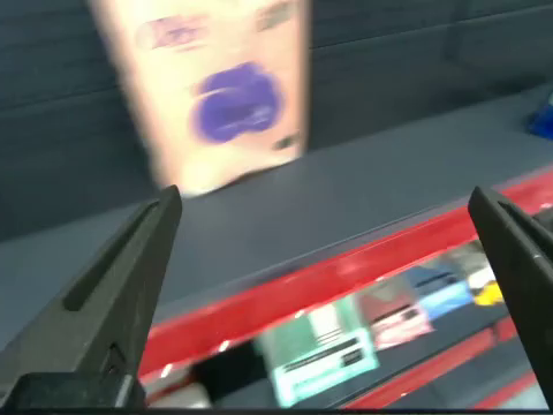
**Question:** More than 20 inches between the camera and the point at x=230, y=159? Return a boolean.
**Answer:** false

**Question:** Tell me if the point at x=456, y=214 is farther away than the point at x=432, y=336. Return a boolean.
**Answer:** false

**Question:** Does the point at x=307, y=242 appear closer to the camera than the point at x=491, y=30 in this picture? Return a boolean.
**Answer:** true

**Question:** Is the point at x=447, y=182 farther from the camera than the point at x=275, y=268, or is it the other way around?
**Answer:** point at x=447, y=182

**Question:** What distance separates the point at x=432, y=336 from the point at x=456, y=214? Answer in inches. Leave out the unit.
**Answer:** 15

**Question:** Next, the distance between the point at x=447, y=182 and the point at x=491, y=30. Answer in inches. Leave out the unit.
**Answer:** 17

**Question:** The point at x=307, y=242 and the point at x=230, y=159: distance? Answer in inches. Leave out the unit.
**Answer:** 4

